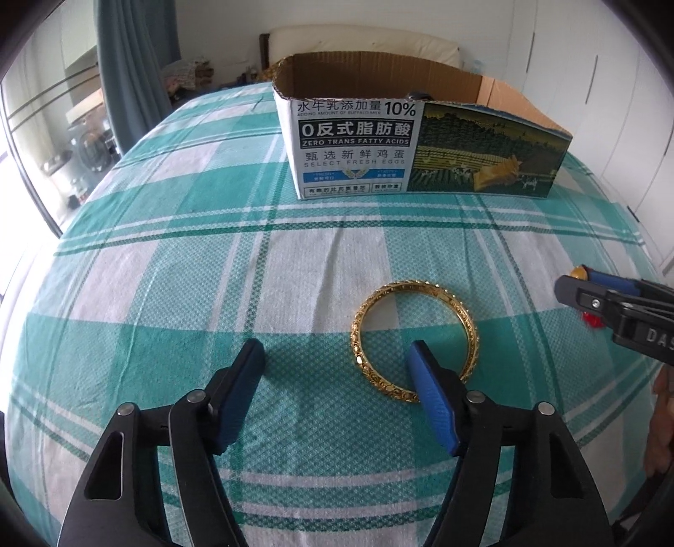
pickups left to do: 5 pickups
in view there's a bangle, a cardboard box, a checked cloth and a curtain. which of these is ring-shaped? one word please bangle
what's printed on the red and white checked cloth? the cloth is actually teal and white, with just checks
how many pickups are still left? 5 pickups
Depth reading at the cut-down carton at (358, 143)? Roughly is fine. I'd say 16 centimeters.
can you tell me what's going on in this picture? a black gripper is reaching over a checked cloth toward a gold bangle, with an open cardboard box behind it and part of another gripper and a hand at the right.
